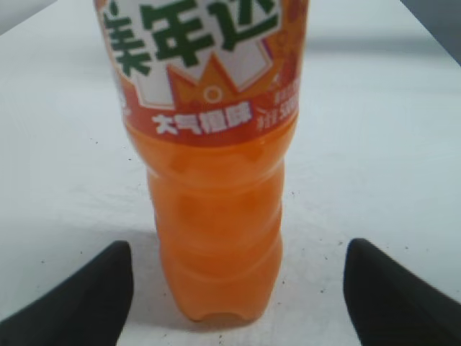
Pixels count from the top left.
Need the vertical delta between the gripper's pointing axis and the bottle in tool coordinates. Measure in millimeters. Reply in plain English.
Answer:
In the end effector frame, the vertical misalignment between the approach axis and the bottle is 66 mm up.
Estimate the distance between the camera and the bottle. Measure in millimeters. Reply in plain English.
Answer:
Along the camera's viewing axis, the bottle is 83 mm out.
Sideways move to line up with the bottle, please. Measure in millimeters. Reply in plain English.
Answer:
The lateral offset of the bottle from the gripper fingertips is 8 mm to the left.
